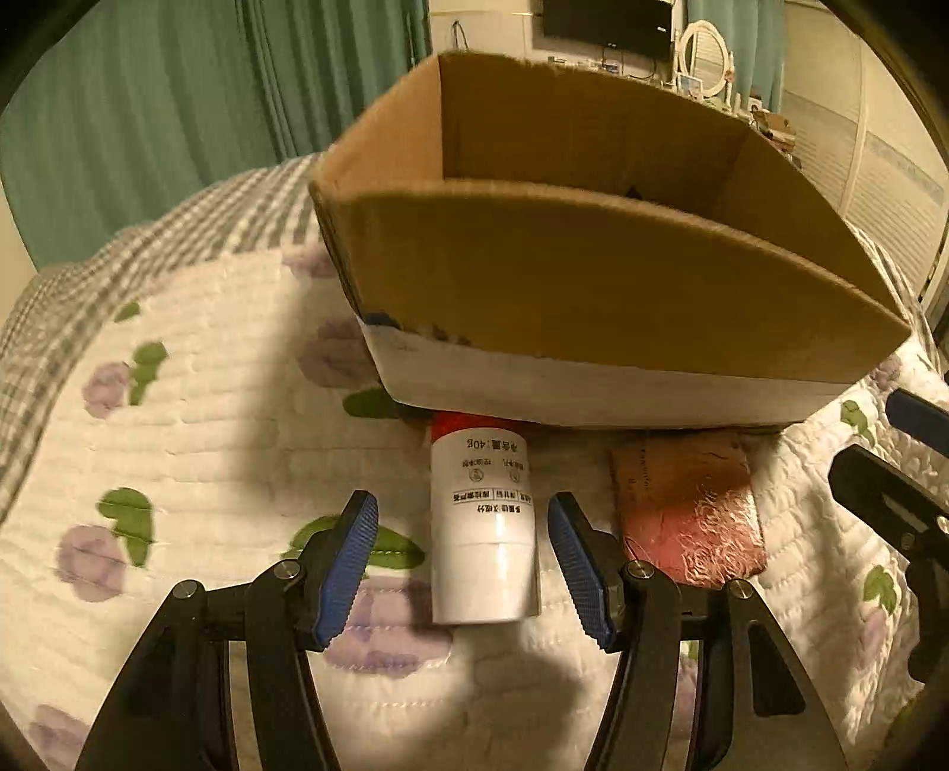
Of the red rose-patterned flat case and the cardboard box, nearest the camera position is the cardboard box.
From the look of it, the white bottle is 102 mm from the camera.
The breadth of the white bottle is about 32 mm.
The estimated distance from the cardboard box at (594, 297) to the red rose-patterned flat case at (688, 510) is 105 mm.
